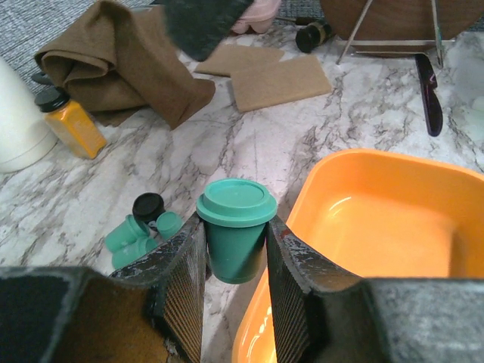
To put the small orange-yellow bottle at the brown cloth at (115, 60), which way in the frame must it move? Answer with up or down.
Up

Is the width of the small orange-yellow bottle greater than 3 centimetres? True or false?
True

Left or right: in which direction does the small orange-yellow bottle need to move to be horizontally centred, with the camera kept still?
Right

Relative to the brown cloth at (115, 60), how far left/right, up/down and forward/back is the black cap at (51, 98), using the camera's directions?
Left 8.1 centimetres, down 5.6 centimetres and back 1.4 centimetres

